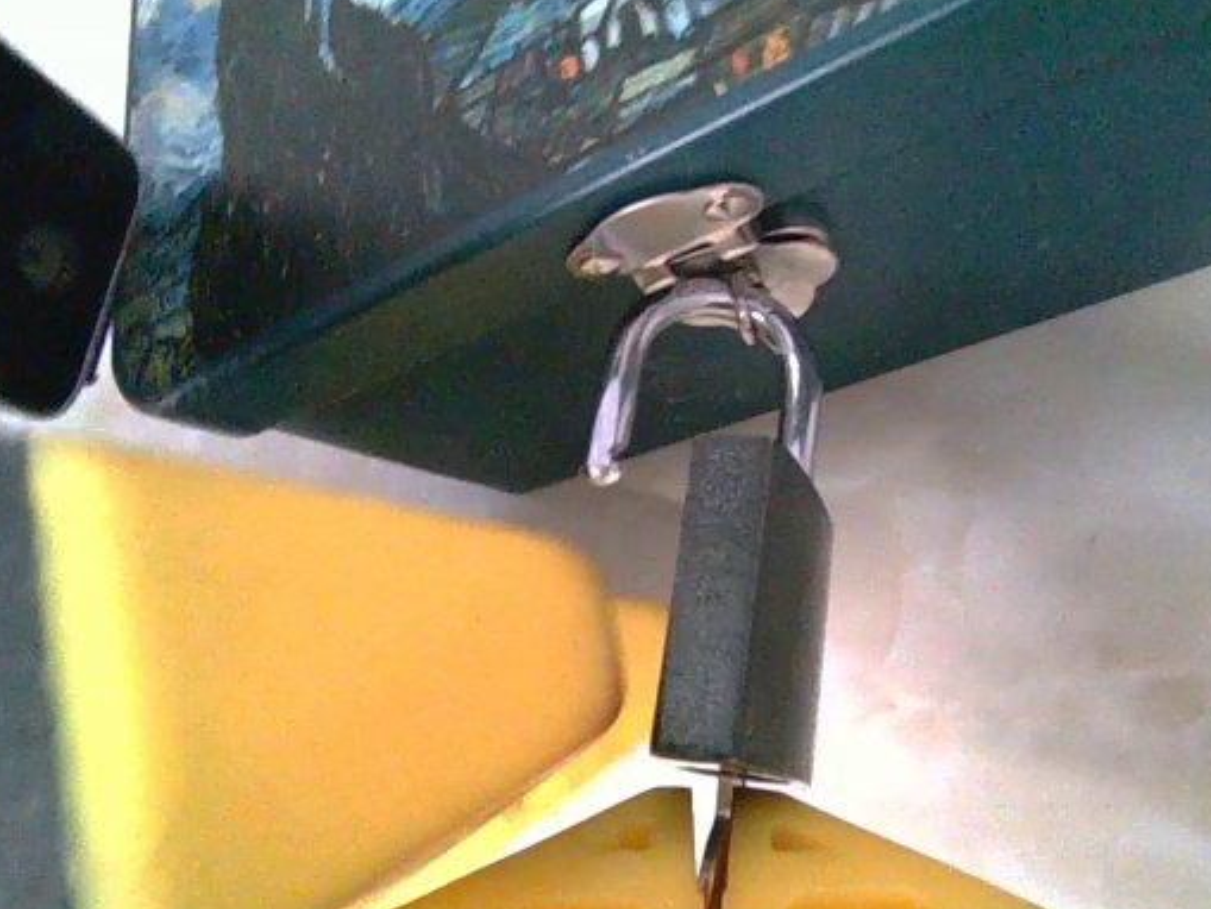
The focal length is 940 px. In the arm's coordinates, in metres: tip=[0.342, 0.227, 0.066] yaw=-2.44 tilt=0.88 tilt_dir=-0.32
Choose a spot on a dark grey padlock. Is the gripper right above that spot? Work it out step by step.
Dark grey padlock: at (738, 691)
Where the gripper would land: (701, 842)
Offset right in the picture ≈ 0.013 m
Offset up in the picture ≈ 0.014 m
Picture right, in the arm's axes = (cos(yaw), sin(yaw)) = (cos(-2.44), sin(-2.44)) = (-0.764, -0.645)
Picture up, in the arm's axes = (-sin(yaw), cos(yaw)) = (0.645, -0.764)
Move = offset right × picture right + offset up × picture up = 0.013 × (-0.764, -0.645) + 0.014 × (0.645, -0.764) = (-0.001, -0.019) m
Goal = tip + move = (0.342, 0.227) + (-0.001, -0.019) = (0.341, 0.208) m
Distance to move = √((-0.001)² + (-0.019)²) = 0.019 m
Lined up (within 0.02 m)? 0.019 < 0.02, so yes
